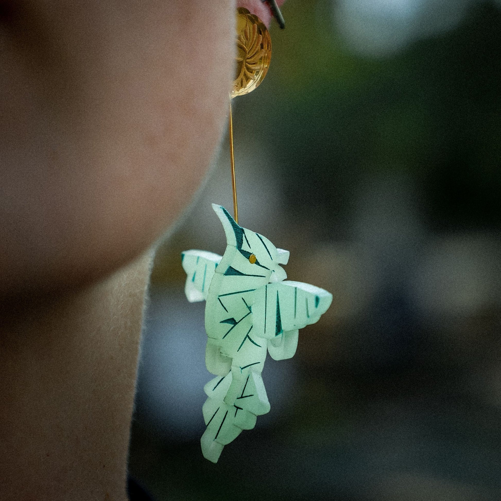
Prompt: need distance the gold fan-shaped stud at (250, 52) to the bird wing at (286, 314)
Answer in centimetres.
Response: 5.5

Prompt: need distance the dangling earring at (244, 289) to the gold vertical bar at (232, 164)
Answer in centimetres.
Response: 3.4

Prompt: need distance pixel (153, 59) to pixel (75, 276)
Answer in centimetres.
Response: 3.4

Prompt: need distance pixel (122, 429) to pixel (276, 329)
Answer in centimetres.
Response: 3.6

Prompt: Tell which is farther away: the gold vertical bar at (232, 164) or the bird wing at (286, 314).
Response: gold vertical bar

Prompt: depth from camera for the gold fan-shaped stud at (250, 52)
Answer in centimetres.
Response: 15.7

